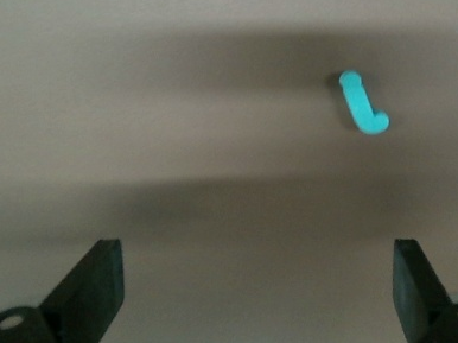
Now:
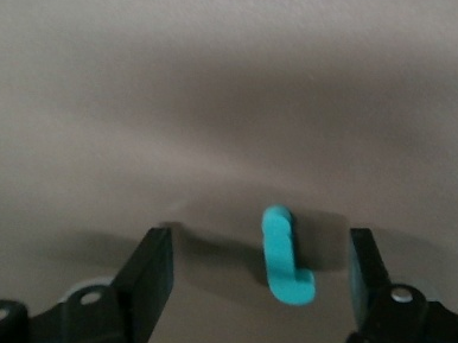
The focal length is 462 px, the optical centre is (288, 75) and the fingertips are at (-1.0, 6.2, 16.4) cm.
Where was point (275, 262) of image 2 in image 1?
[358, 108]
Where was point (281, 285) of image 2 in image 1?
[365, 121]
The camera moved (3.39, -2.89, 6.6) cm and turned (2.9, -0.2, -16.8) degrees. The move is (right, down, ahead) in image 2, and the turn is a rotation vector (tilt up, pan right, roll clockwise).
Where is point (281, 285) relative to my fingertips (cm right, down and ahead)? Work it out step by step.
Match in image 1: (365, 121)
Lens distortion: small
With the camera's turn undone = (365, 121) rotated by (-2.9, 0.2, 16.8) degrees = (347, 165)
Shift in y = 165 − 285 = -120 px
Pixels from centre = 165 − 75 = 90 px
Depth = (focal length × move down − pixels from centre × move ahead) / shift = (462 × (-2.89) − 90 × 6.6) / (-120) = (-1335.18 − 594) / (-120) = -1929.18 / (-120) = 16.1 cm
Right of the camera = (x − centre x) × depth / focal length = (281 − 288) × 16.1 / 462 = -0.2 cm
Down from the camera = (y − centre y) × depth / focal length = (285 − 75) × 16.1 / 462 = 7.3 cm
From the fingertips = (right, down, depth) − fingertips = (-0.2, 7.3, 16.1) − (-1.0, 6.2, 16.4) = (0.8, 1.1, -0.3) cm
If I closed now, would that point be between the fingertips? maybe
